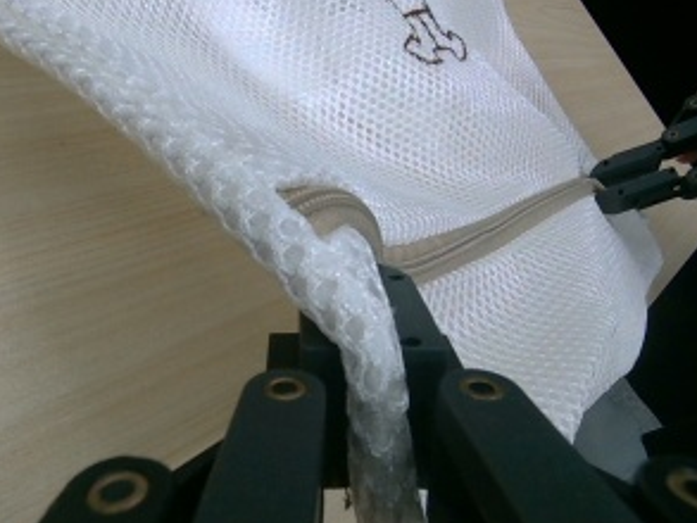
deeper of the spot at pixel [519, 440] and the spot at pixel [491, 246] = the spot at pixel [491, 246]
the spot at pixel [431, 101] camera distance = 9 inches
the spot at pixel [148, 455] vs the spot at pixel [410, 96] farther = the spot at pixel [410, 96]
